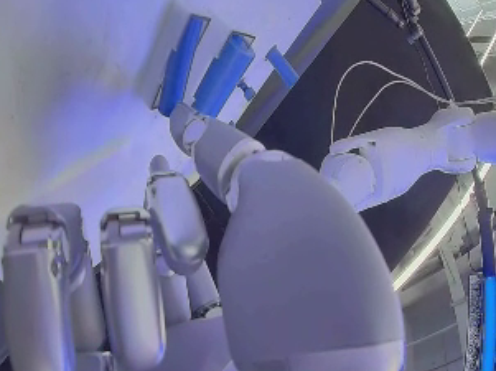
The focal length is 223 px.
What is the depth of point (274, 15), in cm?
19.0
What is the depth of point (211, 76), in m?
0.14
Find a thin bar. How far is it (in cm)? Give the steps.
Location: (181, 63)
Endpoints: (162, 115), (197, 15)
Span in the image = √((197 − 162)² + (115 − 15)²) = 106 px
Real span ≈ 5.2 cm
Depth = focal length × real span ÷ span in the image = 223 × 5.2 ÷ 106 = 10.9 cm
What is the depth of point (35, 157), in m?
0.09
